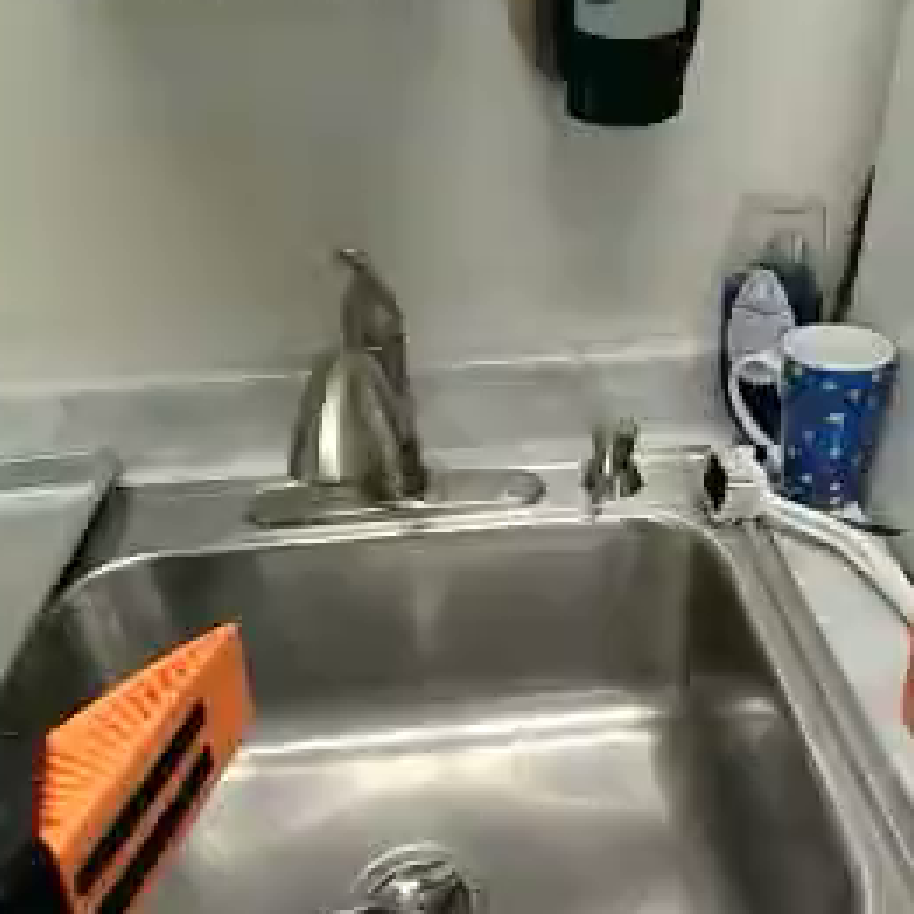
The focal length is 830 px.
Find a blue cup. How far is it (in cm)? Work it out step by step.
Position in the image: (828, 372)
Opposite edges: (783, 486), (827, 324)
Apparent span = √((827 − 783)² + (486 − 324)²) = 168 px
True span ≈ 13.9 cm
Distance from the camera = focal length × true span ÷ apparent span = 830 × 13.9 ÷ 168 = 68.7 cm
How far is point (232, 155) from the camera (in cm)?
67.3
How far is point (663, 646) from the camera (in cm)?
74.4
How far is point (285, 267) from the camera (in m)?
0.725
